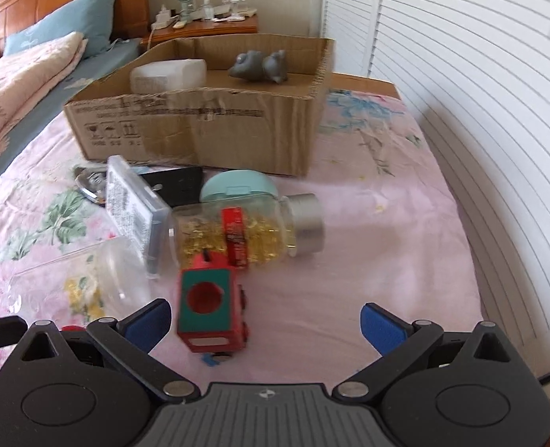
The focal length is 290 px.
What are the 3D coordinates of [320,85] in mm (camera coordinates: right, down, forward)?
(38, -116, 226)

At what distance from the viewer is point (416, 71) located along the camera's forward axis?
481 mm

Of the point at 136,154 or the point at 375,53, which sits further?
the point at 375,53

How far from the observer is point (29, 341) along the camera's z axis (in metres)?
0.057

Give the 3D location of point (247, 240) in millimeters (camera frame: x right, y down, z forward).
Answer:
(-16, 9, 168)

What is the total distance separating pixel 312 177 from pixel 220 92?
107mm

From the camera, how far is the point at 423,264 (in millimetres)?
191

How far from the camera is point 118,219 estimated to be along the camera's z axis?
0.201 meters

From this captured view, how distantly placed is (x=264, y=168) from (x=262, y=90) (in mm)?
161

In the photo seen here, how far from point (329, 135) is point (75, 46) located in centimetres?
111.3

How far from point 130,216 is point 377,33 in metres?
0.753

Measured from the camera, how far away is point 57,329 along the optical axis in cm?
6.9

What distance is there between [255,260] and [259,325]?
3.9cm

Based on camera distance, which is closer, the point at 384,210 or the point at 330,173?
the point at 384,210

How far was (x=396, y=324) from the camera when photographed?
0.097 m

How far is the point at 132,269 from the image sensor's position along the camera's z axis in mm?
192

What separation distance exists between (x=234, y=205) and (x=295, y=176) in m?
0.095

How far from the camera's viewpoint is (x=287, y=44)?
369 mm

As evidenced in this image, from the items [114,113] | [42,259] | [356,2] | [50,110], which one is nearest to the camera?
[42,259]

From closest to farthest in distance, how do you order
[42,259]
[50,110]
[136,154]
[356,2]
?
[42,259]
[136,154]
[50,110]
[356,2]

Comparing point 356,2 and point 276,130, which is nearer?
point 276,130

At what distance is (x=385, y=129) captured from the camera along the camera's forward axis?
0.315m

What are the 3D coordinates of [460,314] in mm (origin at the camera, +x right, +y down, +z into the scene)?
(128, 61, 167)
